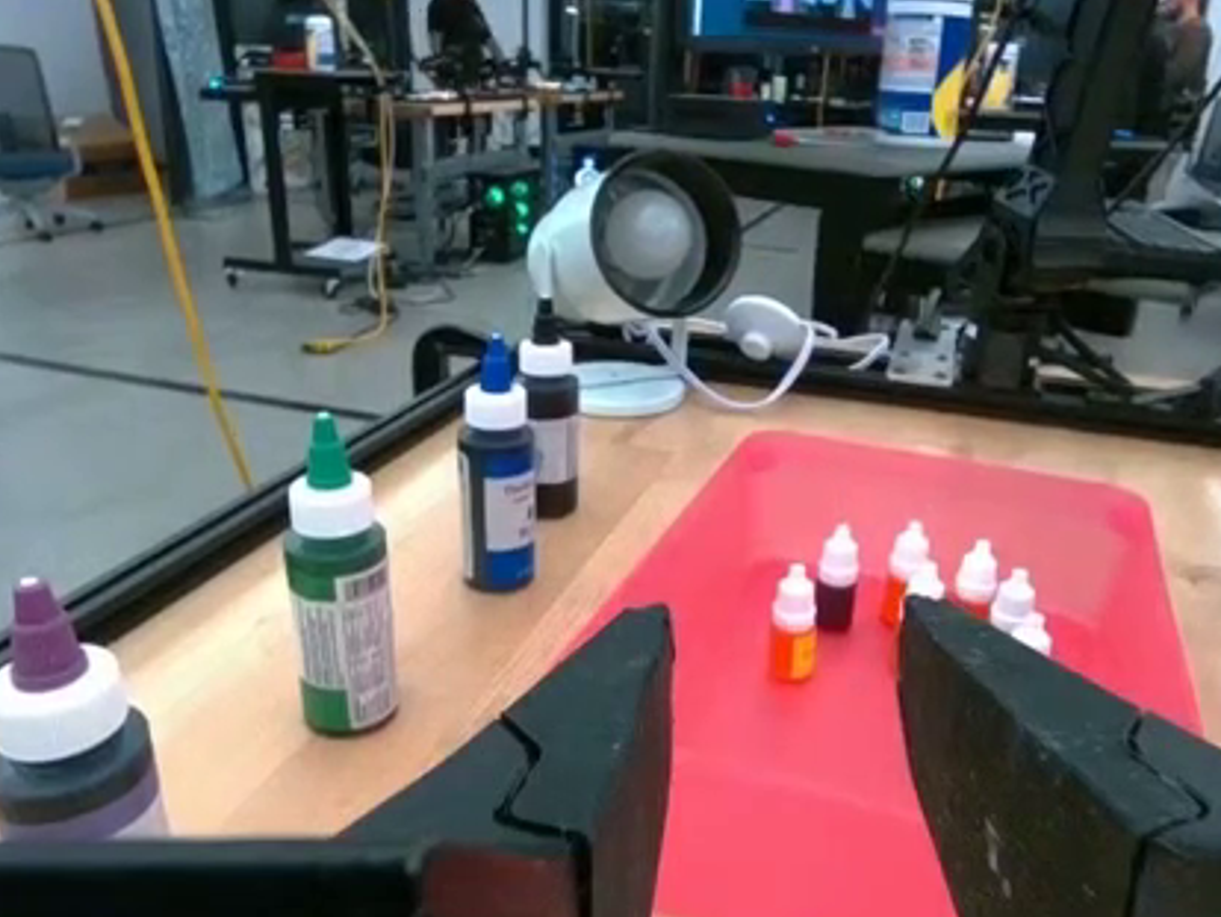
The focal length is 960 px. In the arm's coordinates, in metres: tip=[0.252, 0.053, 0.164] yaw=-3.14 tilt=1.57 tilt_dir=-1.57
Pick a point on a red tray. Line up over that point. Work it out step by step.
Red tray: at (803, 874)
Spot straight below the gripper: below the image
Offset right in the image ≈ 0.028 m
Offset up in the image ≈ 0.111 m
Image right, in the arm's axes = (cos(yaw), sin(yaw)) = (cos(-3.14), sin(-3.14)) = (-1.000, -0.002)
Image up, in the arm's axes = (-sin(yaw), cos(yaw)) = (0.002, -1.000)
Move = offset right × image right + offset up × image up = 0.028 × (-1.000, -0.002) + 0.111 × (0.002, -1.000) = (-0.028, -0.111) m
Target = tip + move = (0.252, 0.053) + (-0.028, -0.111) = (0.224, -0.058) m
Length of the move = √((-0.028)² + (-0.111)²) = 0.114 m
Lined up to begin with (within 0.02 m)? 0.114 ≥ 0.02, so no
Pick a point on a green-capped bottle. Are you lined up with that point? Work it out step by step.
Green-capped bottle: at (337, 535)
Spot straight below the gripper: below the image
Offset right in the image ≈ -0.125 m
Offset up in the image ≈ 0.193 m
Image right, in the arm's axes = (cos(yaw), sin(yaw)) = (cos(-3.14), sin(-3.14)) = (-1.000, -0.002)
Image up, in the arm's axes = (-sin(yaw), cos(yaw)) = (0.002, -1.000)
Move = offset right × image right + offset up × image up = -0.125 × (-1.000, -0.002) + 0.193 × (0.002, -1.000) = (0.125, -0.193) m
Target = tip + move = (0.252, 0.053) + (0.125, -0.193) = (0.377, -0.140) m
Length of the move = √(0.125² + (-0.193)²) = 0.230 m
Lined up (within 0.02 m)? 0.230 ≥ 0.02, so no
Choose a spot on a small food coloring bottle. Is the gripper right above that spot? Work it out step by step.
Small food coloring bottle: at (794, 638)
Spot straight below the gripper: below the image
Offset right in the image ≈ 0.037 m
Offset up in the image ≈ 0.236 m
Image right, in the arm's axes = (cos(yaw), sin(yaw)) = (cos(-3.14), sin(-3.14)) = (-1.000, -0.002)
Image up, in the arm's axes = (-sin(yaw), cos(yaw)) = (0.002, -1.000)
Move = offset right × image right + offset up × image up = 0.037 × (-1.000, -0.002) + 0.236 × (0.002, -1.000) = (-0.037, -0.236) m
Target = tip + move = (0.252, 0.053) + (-0.037, -0.236) = (0.215, -0.183) m
Length of the move = √((-0.037)² + (-0.236)²) = 0.239 m
Lined up (within 0.02 m)? 0.239 ≥ 0.02, so no
